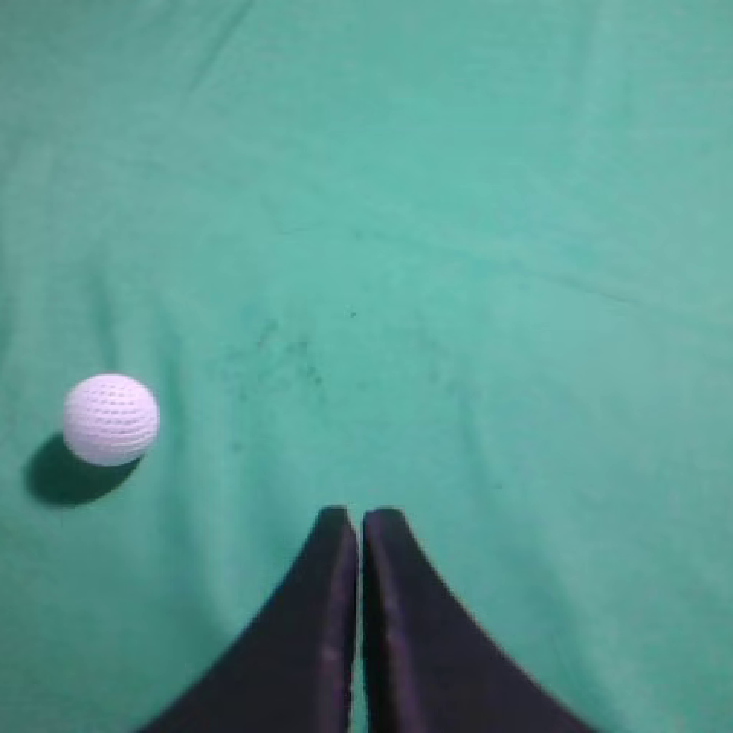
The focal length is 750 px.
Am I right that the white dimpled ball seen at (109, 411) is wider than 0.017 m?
yep
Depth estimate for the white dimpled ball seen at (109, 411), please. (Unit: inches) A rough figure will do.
12
